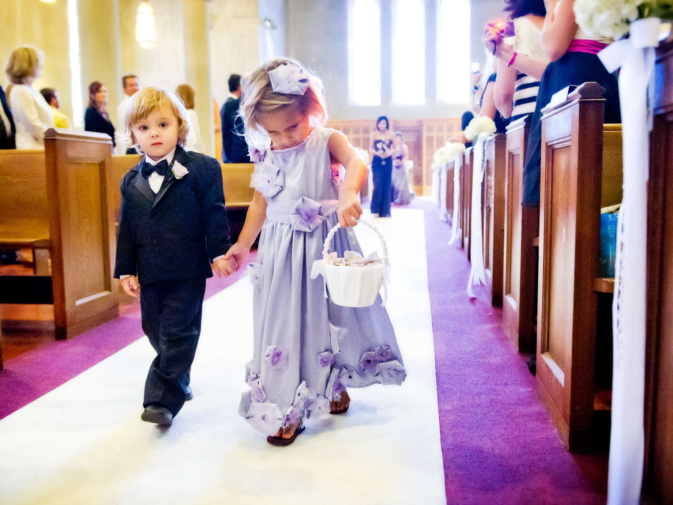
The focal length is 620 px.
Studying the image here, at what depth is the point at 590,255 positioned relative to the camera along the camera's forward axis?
202 cm

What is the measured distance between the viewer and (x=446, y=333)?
3583mm

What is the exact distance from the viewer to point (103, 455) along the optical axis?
6.84ft

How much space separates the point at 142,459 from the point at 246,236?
0.84m

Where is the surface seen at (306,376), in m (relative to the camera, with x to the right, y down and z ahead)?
(-0.11, 0.44, 2.21)

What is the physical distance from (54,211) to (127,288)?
1.59 m

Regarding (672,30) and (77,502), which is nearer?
(672,30)

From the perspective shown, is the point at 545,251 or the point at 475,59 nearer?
the point at 545,251

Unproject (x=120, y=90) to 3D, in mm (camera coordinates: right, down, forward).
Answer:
(-3738, -2793, 10623)

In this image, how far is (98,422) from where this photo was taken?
238cm

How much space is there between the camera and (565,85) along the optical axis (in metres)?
2.61

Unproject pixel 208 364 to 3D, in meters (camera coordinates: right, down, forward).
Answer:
(-0.64, 0.56, 3.07)

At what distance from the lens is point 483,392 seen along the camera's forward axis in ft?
8.59

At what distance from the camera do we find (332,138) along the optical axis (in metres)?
2.21

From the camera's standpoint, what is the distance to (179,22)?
1114 centimetres

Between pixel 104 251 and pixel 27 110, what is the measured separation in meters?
1.64

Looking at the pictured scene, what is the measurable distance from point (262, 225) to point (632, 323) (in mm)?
1320

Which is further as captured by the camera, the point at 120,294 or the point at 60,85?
the point at 60,85

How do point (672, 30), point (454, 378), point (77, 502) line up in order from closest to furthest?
point (672, 30) < point (77, 502) < point (454, 378)

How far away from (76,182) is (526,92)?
2.69 meters

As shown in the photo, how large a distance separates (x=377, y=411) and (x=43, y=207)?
9.08 ft

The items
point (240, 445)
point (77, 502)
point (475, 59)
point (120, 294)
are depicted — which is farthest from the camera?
point (475, 59)

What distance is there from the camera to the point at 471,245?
222 inches
